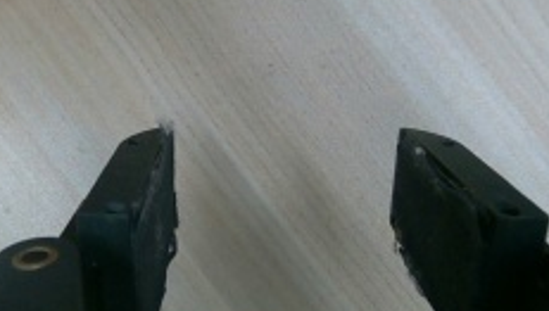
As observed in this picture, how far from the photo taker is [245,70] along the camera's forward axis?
132mm

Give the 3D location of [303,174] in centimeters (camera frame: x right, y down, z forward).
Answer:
(0.7, 0.5, 13.2)

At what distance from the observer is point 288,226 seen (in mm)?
130

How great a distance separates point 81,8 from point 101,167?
42 millimetres

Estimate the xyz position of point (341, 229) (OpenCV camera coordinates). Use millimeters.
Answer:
(16, 18, 132)

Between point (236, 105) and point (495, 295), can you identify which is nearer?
point (495, 295)

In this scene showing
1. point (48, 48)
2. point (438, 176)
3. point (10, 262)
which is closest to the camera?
point (10, 262)

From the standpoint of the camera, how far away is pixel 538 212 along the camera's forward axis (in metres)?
0.073

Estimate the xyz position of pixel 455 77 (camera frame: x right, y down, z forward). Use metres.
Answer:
(0.047, -0.021, 0.137)

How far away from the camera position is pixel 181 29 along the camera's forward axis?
0.131 m

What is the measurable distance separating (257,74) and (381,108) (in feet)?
0.108

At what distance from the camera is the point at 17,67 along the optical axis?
0.126m

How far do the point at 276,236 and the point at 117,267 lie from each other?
6.4cm

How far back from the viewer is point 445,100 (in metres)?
0.137

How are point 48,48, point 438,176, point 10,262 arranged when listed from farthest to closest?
point 48,48, point 438,176, point 10,262

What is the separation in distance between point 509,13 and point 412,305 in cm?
8.1

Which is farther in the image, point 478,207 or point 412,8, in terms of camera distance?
point 412,8

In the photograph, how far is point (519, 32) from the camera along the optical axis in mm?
140

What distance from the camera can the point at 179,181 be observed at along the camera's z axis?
129 mm

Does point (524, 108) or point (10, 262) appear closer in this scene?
point (10, 262)

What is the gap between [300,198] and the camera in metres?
0.131
